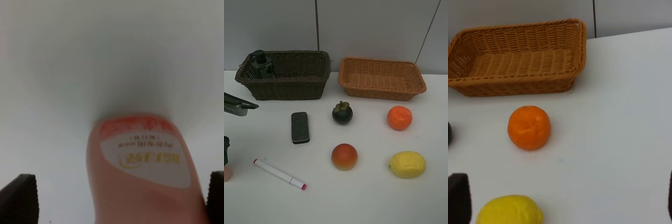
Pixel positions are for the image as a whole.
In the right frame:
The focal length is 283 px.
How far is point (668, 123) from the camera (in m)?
0.48
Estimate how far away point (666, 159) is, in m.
0.43
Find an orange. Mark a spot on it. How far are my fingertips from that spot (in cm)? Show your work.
Where the fingertips would meet: pixel (567, 183), depth ≈ 12.0 cm
Orange: pixel (528, 127), depth ≈ 44.5 cm
Forward = object depth − fingertip depth = 44.5 − 12.0 = 32.5 cm
Right of the fingertips ≈ -5.3 cm
Down from the fingertips ≈ -0.6 cm
Straight-line distance = √(forward² + right² + down²) = √(32.5² + (-5.3)² + (-0.6)²) = 32.9 cm
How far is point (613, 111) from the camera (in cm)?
51.0
